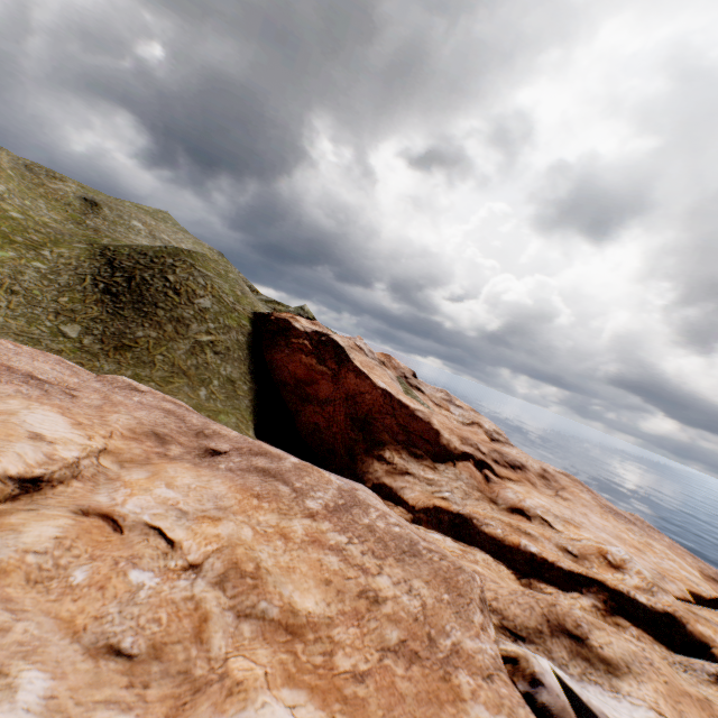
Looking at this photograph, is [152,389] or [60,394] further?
[152,389]

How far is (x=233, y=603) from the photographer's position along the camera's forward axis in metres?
11.7

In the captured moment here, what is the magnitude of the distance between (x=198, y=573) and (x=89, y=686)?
397 centimetres

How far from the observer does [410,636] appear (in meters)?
12.1

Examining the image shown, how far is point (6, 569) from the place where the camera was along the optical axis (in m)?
9.99

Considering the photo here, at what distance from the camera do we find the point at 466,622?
13.1 metres

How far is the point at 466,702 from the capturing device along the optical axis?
10602mm

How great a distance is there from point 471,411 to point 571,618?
39311 mm

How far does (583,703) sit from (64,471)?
783 inches

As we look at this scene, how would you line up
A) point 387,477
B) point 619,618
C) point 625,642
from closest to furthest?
1. point 625,642
2. point 619,618
3. point 387,477

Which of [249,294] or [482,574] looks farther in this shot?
[249,294]

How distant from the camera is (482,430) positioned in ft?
160

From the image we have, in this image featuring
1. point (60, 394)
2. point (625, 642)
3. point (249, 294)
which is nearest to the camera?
point (625, 642)

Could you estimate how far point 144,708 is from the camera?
838 centimetres

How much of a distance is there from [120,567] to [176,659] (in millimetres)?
3633

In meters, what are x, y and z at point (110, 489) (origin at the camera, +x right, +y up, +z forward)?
(-10.12, -5.32, 14.62)

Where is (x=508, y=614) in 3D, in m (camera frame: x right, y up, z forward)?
(6.54, -11.15, 15.68)

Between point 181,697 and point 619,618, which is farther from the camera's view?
point 619,618

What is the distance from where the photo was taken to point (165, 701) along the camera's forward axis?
28.5 feet

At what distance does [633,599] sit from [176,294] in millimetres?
40340

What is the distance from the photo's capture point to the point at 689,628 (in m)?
20.3

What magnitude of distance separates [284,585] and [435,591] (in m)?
5.88

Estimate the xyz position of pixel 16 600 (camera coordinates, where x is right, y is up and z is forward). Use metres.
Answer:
(-9.09, -6.41, 9.52)
